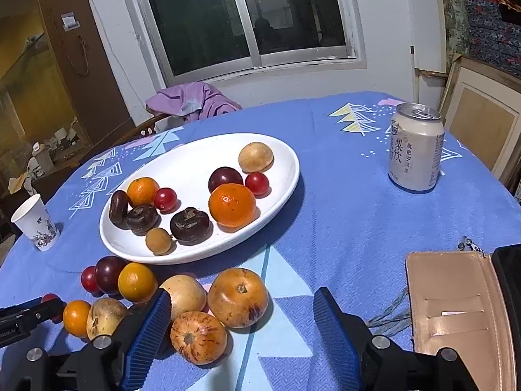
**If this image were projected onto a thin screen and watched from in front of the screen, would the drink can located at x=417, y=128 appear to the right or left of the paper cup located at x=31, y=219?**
right

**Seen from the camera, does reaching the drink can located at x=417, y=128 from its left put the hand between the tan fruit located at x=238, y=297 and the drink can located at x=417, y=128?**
yes

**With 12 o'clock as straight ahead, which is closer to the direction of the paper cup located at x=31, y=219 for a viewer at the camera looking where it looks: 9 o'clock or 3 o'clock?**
9 o'clock

